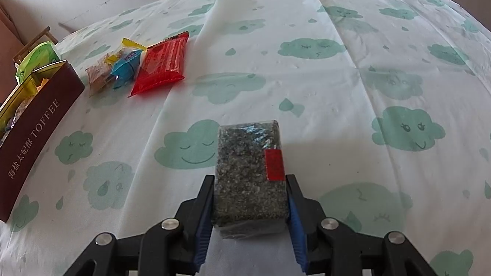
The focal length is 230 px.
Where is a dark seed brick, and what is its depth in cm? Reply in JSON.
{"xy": [249, 169], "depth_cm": 11.4}
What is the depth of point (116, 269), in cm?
5.7
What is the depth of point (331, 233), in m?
0.075
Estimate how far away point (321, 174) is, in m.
0.131
